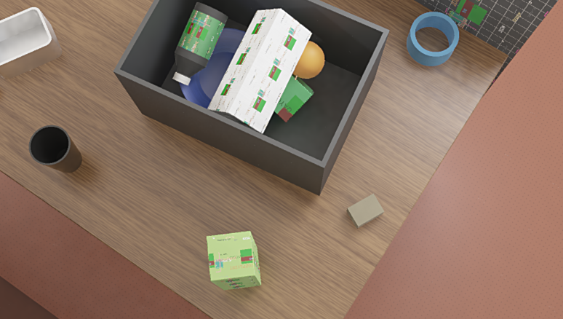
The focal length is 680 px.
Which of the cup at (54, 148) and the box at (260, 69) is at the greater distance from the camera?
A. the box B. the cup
B
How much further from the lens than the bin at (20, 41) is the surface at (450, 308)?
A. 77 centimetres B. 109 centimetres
A
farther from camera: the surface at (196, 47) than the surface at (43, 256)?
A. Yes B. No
B
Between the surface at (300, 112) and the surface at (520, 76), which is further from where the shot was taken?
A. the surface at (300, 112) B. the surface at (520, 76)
B
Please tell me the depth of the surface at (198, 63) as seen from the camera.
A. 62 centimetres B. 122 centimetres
B
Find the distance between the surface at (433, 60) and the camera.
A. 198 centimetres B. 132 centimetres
B
